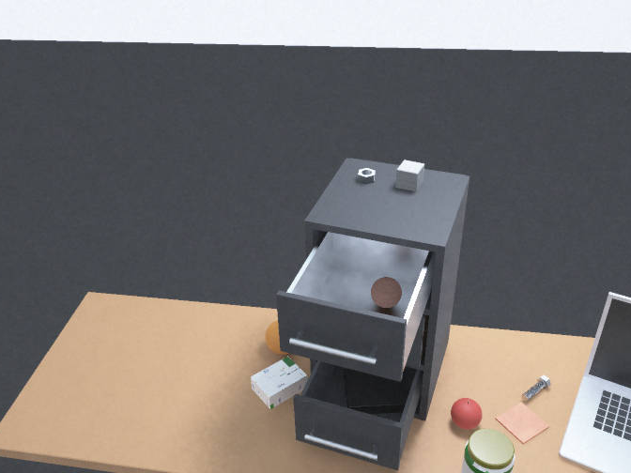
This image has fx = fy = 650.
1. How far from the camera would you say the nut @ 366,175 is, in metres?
1.29 m
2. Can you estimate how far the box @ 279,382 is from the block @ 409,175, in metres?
0.54 m
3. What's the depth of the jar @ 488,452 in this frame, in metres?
1.16 m
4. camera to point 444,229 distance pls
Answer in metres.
1.16 m
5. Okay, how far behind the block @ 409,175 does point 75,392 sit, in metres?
0.21 m
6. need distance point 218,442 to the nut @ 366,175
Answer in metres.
0.63 m
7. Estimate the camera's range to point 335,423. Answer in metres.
1.26 m
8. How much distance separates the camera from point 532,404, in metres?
1.42 m
